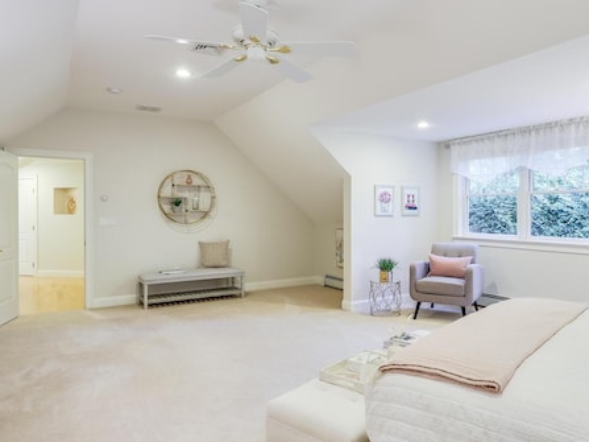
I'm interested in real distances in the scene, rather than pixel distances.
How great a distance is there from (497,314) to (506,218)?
137 inches

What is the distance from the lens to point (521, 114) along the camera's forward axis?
13.8 ft

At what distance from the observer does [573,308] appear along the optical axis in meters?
2.33

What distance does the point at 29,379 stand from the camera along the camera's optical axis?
3.48 metres

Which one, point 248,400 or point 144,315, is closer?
point 248,400

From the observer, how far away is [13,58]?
307 centimetres

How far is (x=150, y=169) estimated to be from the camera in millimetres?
6284

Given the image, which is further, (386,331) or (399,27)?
(386,331)

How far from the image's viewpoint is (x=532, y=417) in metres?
1.23

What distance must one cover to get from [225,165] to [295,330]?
310 centimetres

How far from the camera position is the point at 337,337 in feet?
14.2

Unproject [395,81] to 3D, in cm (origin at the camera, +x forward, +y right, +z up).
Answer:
(347, 82, 112)

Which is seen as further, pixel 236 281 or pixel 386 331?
pixel 236 281

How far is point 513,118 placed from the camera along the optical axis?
173 inches

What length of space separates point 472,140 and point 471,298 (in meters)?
2.04

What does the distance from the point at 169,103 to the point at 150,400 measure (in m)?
3.67

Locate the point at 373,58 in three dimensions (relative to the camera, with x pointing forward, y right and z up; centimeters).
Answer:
(350, 64, 130)

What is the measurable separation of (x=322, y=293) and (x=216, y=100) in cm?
309

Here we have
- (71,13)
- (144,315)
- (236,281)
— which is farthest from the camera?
(236,281)

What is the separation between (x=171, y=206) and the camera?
641 centimetres

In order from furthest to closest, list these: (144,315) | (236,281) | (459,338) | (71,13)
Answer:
(236,281) > (144,315) > (71,13) > (459,338)

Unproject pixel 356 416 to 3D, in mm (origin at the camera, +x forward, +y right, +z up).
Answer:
(1738, 247, -768)

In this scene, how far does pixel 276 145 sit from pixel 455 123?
7.80 feet
